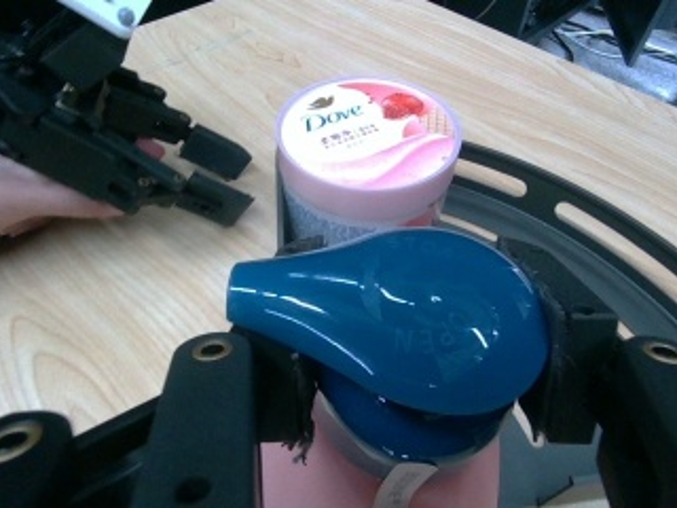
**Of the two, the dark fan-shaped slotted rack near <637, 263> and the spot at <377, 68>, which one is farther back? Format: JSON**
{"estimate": "spot at <377, 68>"}

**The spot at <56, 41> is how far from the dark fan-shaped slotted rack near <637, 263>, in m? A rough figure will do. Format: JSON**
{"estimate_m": 0.32}

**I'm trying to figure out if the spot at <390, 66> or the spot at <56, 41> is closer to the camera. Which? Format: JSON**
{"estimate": "spot at <56, 41>"}

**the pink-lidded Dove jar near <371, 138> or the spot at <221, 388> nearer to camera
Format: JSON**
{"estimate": "spot at <221, 388>"}

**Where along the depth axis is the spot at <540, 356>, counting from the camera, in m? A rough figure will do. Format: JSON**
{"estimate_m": 0.07}

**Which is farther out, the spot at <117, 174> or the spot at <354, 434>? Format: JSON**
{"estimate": "spot at <117, 174>"}

